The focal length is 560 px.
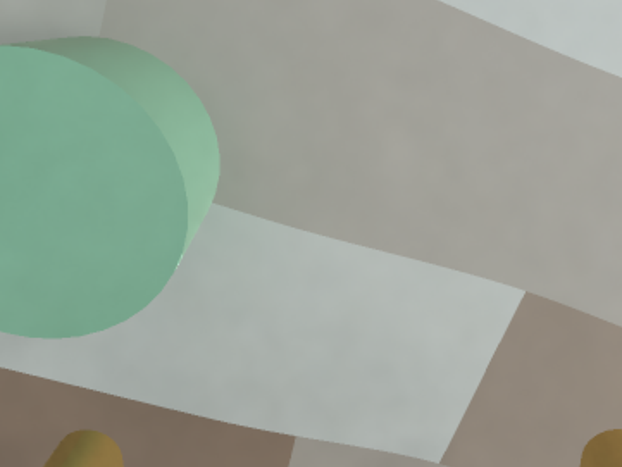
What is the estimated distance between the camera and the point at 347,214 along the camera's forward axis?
0.111 m

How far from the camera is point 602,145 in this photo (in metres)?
0.104

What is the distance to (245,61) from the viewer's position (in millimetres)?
100

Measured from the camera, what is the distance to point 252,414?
12.9 centimetres

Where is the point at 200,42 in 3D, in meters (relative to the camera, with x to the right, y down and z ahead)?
(-0.019, -0.034, 0.099)

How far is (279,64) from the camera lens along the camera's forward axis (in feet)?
0.327

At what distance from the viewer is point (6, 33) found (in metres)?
0.099

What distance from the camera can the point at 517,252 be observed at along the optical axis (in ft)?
0.372

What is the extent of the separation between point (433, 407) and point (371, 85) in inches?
2.93

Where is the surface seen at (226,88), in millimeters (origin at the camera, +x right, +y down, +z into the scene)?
(-15, -27, 102)

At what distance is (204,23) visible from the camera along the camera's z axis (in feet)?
0.319

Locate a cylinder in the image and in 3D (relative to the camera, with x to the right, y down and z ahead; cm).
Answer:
(42,181), at (-3.7, -0.8, 8.1)
